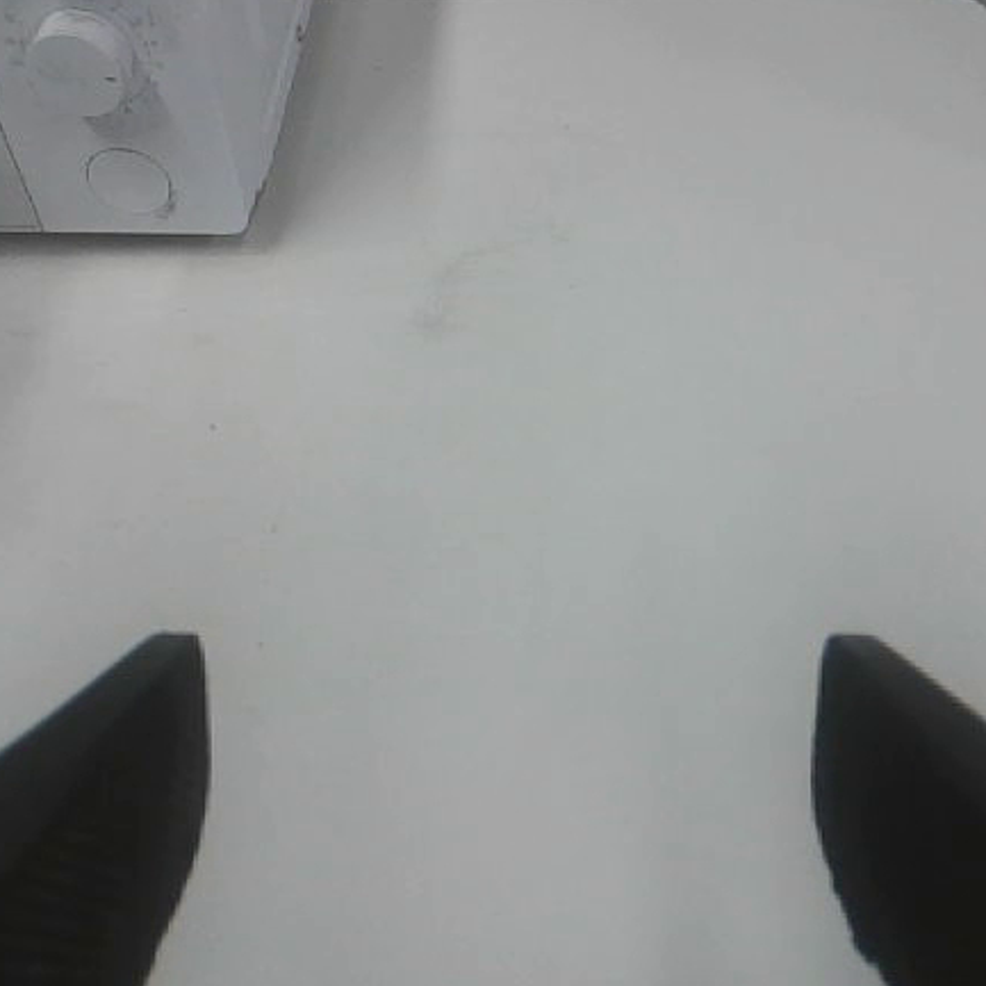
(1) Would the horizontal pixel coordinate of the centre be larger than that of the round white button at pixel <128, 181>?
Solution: yes
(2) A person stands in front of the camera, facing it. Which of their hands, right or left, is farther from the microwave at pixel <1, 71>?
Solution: left
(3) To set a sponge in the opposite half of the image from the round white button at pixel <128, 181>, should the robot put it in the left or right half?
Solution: right
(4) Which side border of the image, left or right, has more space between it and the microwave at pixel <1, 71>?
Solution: right
